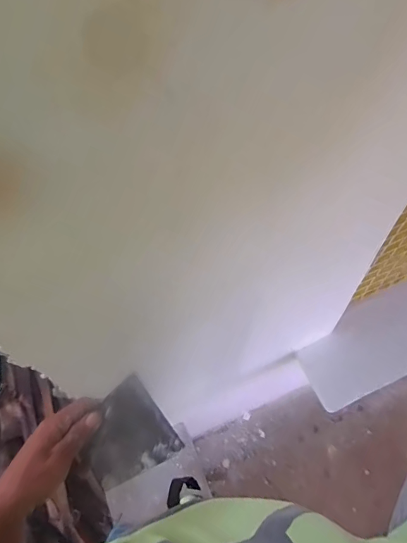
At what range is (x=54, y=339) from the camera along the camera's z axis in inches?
24.01

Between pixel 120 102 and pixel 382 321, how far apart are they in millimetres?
1122

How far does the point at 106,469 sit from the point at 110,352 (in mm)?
334

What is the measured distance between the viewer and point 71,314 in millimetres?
611

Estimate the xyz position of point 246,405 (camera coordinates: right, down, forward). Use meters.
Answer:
(0.196, 0.608, 1.914)

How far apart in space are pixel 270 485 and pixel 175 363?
3.212 ft

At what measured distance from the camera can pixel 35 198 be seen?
1.631ft

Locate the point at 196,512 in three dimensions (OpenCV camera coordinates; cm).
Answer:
(-0.9, 28.7, 50.4)

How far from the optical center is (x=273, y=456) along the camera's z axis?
6.174 ft

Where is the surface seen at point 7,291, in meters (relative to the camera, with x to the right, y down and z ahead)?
(-0.243, 0.025, 0.524)

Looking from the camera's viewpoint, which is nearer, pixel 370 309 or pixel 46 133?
pixel 46 133

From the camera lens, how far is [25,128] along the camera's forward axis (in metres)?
0.45

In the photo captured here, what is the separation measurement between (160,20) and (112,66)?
4.8 cm

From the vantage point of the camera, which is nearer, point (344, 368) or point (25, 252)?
point (25, 252)

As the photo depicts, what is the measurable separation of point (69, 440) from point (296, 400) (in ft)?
5.32

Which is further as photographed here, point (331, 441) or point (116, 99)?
point (331, 441)

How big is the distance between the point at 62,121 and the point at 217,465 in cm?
172.4

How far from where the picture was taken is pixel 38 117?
45.5 centimetres

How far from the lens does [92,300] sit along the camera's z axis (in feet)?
2.05

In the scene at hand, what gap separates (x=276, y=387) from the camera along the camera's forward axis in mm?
1909

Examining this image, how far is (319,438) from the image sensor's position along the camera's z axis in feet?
6.18

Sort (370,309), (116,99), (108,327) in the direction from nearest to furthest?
(116,99)
(108,327)
(370,309)

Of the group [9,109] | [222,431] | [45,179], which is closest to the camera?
[9,109]
